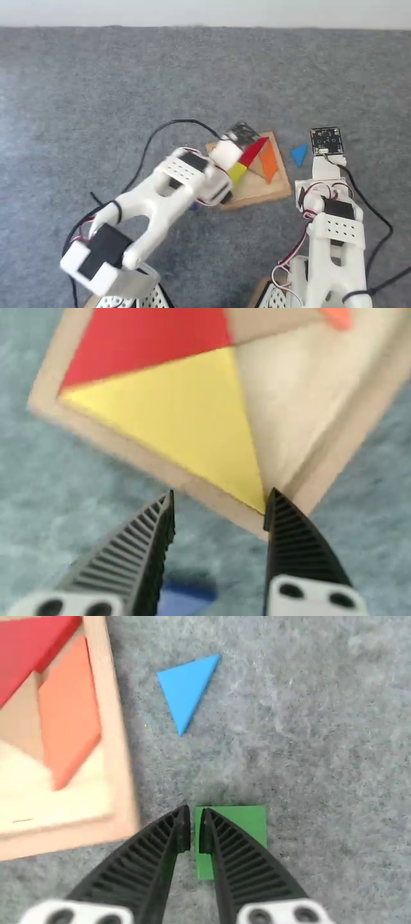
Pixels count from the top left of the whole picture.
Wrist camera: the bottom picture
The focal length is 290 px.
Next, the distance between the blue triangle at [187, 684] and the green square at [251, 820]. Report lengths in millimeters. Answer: Roughly 77 mm.
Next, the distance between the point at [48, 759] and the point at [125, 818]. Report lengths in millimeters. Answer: Roughly 47 mm.
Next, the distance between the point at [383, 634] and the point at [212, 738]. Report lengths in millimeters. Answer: Roughly 119 mm.
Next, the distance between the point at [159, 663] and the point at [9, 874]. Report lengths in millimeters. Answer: Roughly 129 mm.
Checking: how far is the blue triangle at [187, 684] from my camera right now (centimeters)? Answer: Roughly 15.3 cm.
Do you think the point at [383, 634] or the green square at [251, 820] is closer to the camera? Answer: The green square at [251, 820].
